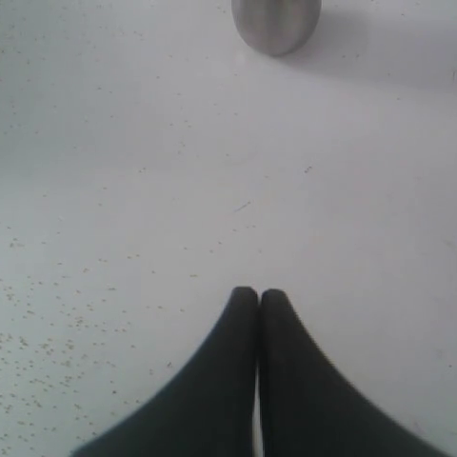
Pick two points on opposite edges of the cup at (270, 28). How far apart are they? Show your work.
True span ≈ 6.6 cm
Edges: (236, 28), (314, 28)
Apparent span = 314 - 236 = 78 px
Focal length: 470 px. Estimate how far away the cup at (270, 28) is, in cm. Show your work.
Distance from the camera = focal length · true span / apparent span = 470 · 6.6 / 78 = 39.8 cm
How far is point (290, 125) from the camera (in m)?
0.394
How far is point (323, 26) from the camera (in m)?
0.431
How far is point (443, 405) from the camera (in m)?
0.321
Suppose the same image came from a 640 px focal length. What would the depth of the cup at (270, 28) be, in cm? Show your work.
Distance from the camera = focal length · true span / apparent span = 640 · 6.6 / 78 = 54.2 cm
